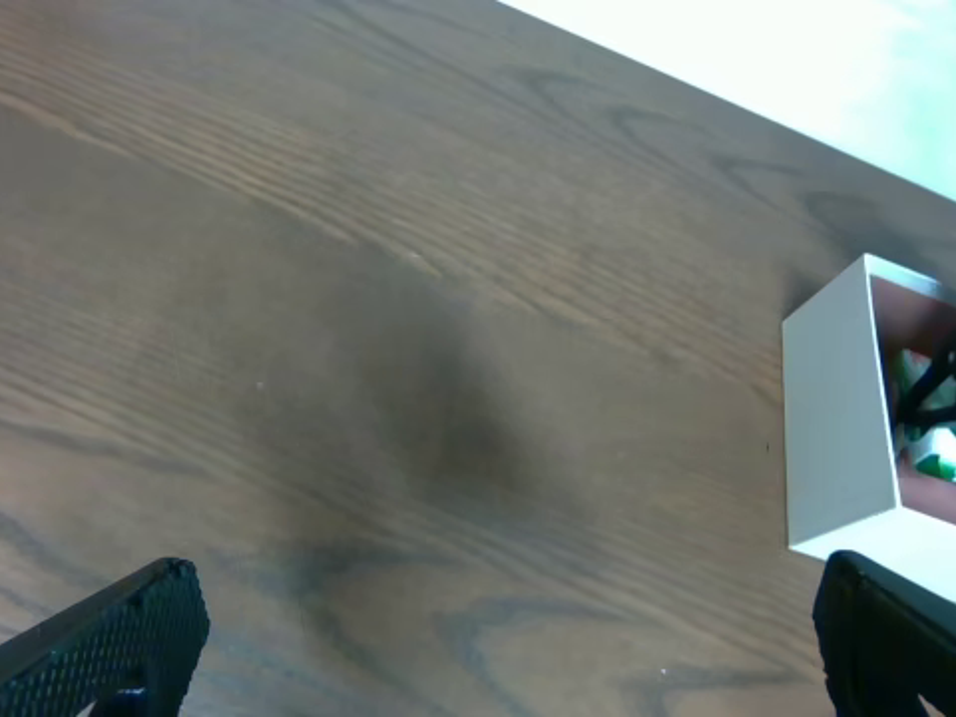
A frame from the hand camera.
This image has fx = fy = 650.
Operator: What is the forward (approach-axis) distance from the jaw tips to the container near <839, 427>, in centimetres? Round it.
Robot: 28 cm
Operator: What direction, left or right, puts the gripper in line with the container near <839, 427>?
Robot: right
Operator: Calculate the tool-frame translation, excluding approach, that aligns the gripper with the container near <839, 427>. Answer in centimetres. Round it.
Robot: right 22 cm, then down 15 cm
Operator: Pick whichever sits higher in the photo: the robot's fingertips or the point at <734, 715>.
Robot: the robot's fingertips
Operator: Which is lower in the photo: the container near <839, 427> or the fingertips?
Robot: the fingertips
